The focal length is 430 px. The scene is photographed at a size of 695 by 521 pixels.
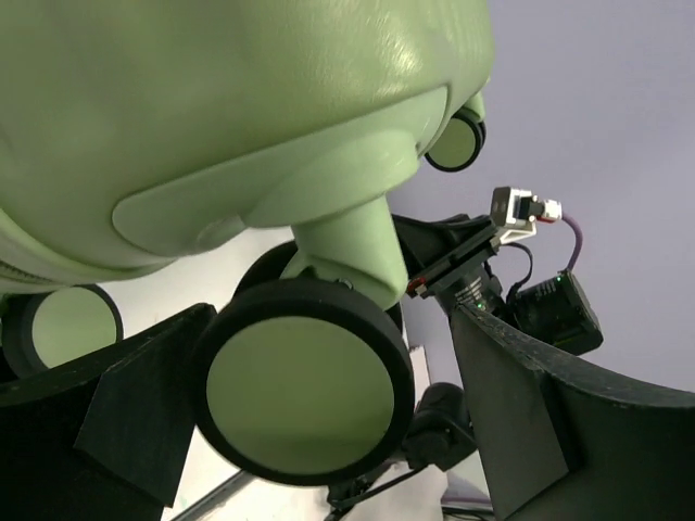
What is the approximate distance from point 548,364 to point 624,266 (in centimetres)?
69.6

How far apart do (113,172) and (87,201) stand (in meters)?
0.013

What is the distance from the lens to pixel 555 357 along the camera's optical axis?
3.70 inches

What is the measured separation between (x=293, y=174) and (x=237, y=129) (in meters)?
0.014

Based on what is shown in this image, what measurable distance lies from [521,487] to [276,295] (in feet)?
0.228

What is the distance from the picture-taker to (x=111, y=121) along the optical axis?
8.7cm

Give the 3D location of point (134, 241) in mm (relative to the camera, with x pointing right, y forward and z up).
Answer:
(-55, 108, 6)

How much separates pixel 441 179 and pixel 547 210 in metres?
0.384

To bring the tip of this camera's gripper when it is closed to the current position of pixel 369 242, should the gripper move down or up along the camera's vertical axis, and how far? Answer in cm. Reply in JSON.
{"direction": "up", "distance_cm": 2.2}

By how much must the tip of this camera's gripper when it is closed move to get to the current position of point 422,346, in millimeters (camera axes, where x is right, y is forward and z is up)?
(143, 656, -136)

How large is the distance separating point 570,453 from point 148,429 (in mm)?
92

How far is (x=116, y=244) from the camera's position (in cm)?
11.1

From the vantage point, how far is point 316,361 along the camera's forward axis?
96 millimetres

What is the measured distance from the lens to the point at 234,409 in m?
0.102

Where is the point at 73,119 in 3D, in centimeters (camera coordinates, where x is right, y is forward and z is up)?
(-5.9, 8.9, 3.1)

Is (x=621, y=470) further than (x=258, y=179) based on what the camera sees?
No

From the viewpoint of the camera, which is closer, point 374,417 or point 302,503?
point 374,417

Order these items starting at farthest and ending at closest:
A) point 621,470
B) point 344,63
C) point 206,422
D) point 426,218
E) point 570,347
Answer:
point 426,218 → point 570,347 → point 206,422 → point 344,63 → point 621,470

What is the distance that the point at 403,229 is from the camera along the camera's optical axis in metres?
0.390

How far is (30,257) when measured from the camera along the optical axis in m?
0.113

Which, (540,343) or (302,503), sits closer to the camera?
(540,343)

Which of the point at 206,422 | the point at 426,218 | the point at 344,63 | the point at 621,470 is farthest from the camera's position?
the point at 426,218

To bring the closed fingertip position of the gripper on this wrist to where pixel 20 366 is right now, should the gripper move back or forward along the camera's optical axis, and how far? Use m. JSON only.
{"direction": "forward", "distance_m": 0.043}

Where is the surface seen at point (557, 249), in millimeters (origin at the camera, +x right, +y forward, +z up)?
(344, 702, 29)

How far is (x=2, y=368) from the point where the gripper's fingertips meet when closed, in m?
0.171

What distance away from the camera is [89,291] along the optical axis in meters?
0.217

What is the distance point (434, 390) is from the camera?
1.665 ft
